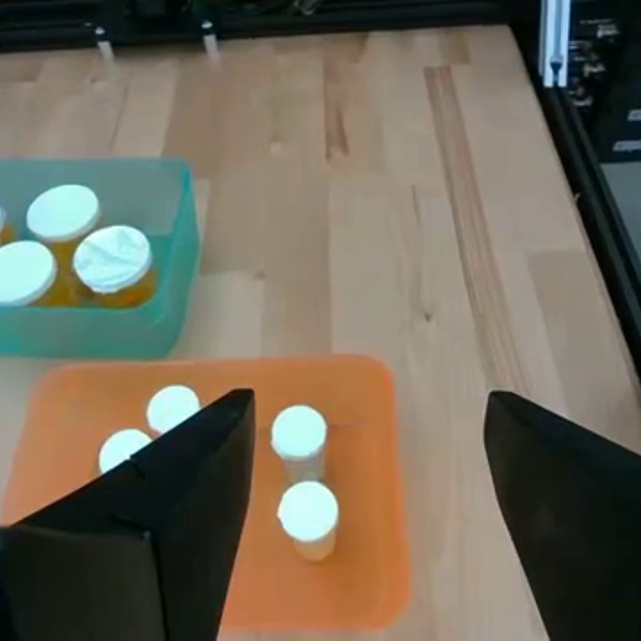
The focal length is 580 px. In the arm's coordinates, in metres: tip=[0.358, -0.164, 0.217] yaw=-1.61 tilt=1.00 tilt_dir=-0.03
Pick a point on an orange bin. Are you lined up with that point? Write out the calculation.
Orange bin: at (340, 593)
Spot straight below the gripper: (343, 635)
Offset right in the picture: about -0.001 m
Offset up in the picture: about 0.019 m
Picture right, in the arm's axes = (cos(yaw), sin(yaw)) = (cos(-1.61), sin(-1.61)) = (-0.039, -0.999)
Picture up, in the arm's axes = (-sin(yaw), cos(yaw)) = (0.999, -0.039)
Move = offset right * picture right + offset up * picture up = -0.001 * (-0.039, -0.999) + 0.019 * (0.999, -0.039) = (0.019, 0.000) m
Target = tip + move = (0.358, -0.164) + (0.019, 0.000) = (0.377, -0.164) m
Length of the move = sqrt(0.019^2 + 0.000^2) = 0.019 m
Lined up (within 0.02 m)? 0.019 < 0.02, so yes
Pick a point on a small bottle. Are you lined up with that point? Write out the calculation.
Small bottle: at (116, 273)
Spot straight below the gripper: (343, 635)
Offset right in the picture: about -0.129 m
Offset up in the picture: about 0.176 m
Picture right, in the arm's axes = (cos(yaw), sin(yaw)) = (cos(-1.61), sin(-1.61)) = (-0.039, -0.999)
Picture up, in the arm's axes = (-sin(yaw), cos(yaw)) = (0.999, -0.039)
Move = offset right * picture right + offset up * picture up = -0.129 * (-0.039, -0.999) + 0.176 * (0.999, -0.039) = (0.181, 0.122) m
Target = tip + move = (0.358, -0.164) + (0.181, 0.122) = (0.539, -0.042) m
Length of the move = sqrt(0.181^2 + 0.122^2) = 0.218 m
Lined up (within 0.02 m)? 0.218 >= 0.02, so no
